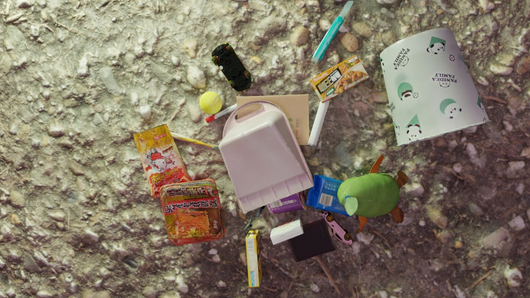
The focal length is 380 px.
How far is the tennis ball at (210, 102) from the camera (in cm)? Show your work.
Opposite edges: (210, 91), (210, 114)
Actual size ≈ 6.8 cm
Size in the image = 114 − 91 = 23 px
Depth = focal length × actual size / size in the image = 380 × 6.8 / 23 = 112.3 cm
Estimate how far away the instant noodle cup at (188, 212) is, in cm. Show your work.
Opposite edges: (187, 182), (197, 242)
Actual size ≈ 17.7 cm
Size in the image = √((197 − 187)² + (242 − 182)²) = 61 px
Depth = focal length × actual size / size in the image = 380 × 17.7 / 61 = 110.3 cm
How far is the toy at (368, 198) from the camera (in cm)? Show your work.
Opposite edges: (347, 214), (407, 176)
Actual size ≈ 19.1 cm
Size in the image = √((407 − 347)² + (214 − 176)²) = 71 px
Depth = focal length × actual size / size in the image = 380 × 19.1 / 71 = 102.2 cm
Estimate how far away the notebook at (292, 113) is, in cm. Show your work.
Opposite edges: (237, 115), (308, 115)
Actual size ≈ 20.8 cm
Size in the image = 308 − 237 = 71 px
Depth = focal length × actual size / size in the image = 380 × 20.8 / 71 = 111.3 cm
